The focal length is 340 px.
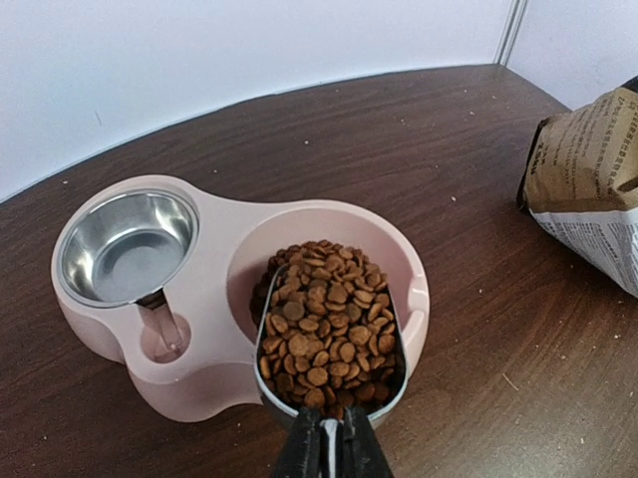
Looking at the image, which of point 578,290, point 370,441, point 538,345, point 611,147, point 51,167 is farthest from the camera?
point 51,167

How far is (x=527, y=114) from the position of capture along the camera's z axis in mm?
500

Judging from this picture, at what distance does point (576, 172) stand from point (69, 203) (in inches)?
20.43

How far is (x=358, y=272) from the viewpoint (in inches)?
6.05

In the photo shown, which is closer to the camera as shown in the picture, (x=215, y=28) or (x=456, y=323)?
(x=456, y=323)

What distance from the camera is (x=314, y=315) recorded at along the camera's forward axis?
0.133 metres

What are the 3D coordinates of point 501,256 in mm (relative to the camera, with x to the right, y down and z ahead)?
(168, 7, 295)

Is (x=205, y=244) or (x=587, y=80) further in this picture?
(x=587, y=80)

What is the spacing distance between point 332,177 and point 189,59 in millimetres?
262

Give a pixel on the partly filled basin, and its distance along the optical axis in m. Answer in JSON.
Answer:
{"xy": [399, 261], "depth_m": 0.231}

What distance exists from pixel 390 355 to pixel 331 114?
377 mm

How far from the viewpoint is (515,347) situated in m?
0.238

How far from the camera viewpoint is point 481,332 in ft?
0.809

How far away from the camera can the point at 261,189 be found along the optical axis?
0.327m

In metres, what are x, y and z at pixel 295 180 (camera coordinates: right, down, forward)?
(-0.033, -0.070, 0.338)

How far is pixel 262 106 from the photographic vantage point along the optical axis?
0.432 metres

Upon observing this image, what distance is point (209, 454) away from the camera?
181 mm

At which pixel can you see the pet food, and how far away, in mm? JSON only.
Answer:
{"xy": [329, 330], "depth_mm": 128}

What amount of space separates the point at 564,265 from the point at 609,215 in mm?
116
